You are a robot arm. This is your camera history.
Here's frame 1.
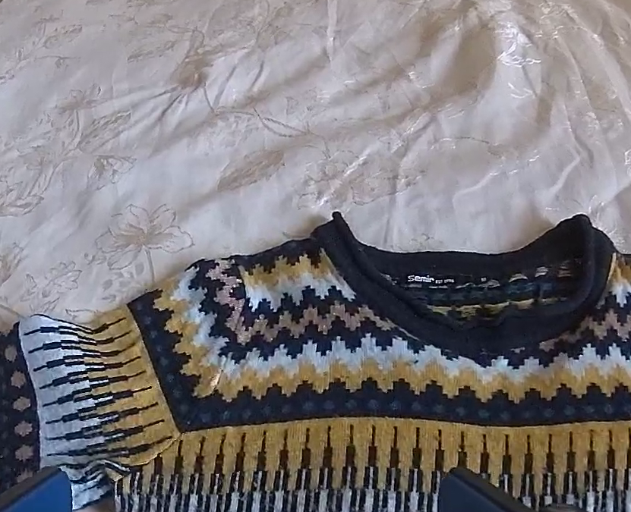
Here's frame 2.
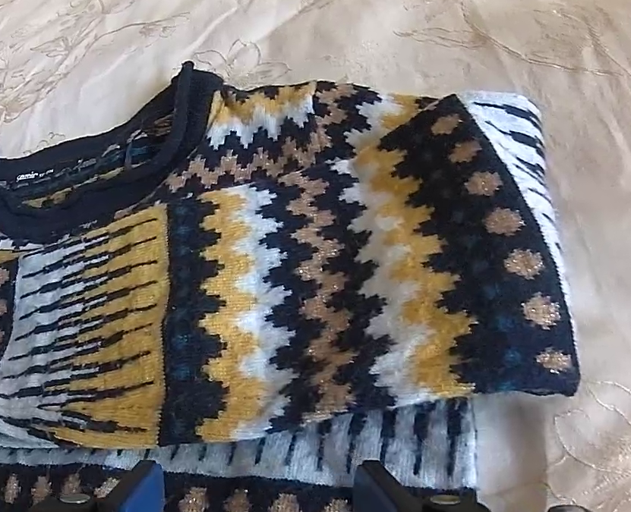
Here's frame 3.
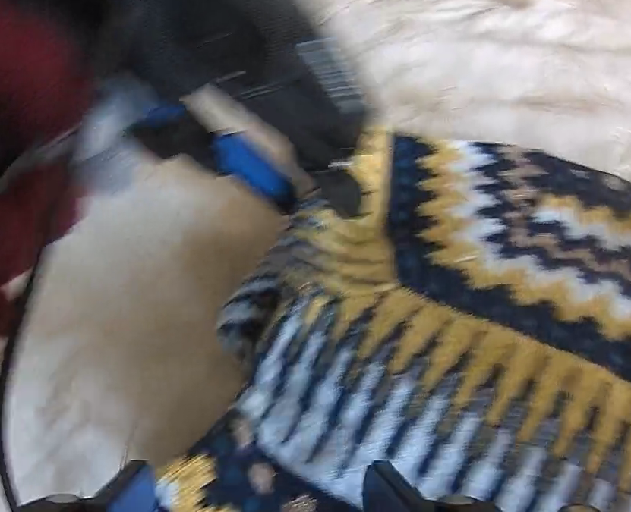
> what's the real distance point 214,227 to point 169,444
12.0 cm
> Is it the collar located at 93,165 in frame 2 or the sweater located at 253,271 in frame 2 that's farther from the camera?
The collar
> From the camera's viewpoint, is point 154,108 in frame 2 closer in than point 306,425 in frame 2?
No
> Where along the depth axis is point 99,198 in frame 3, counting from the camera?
30.7 cm
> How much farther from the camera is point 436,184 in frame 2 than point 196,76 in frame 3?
4.6 cm
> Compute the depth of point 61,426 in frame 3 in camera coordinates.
21.1 cm
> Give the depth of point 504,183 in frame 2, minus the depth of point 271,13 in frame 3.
3.9 cm
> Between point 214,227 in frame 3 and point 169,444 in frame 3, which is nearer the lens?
Point 169,444 in frame 3
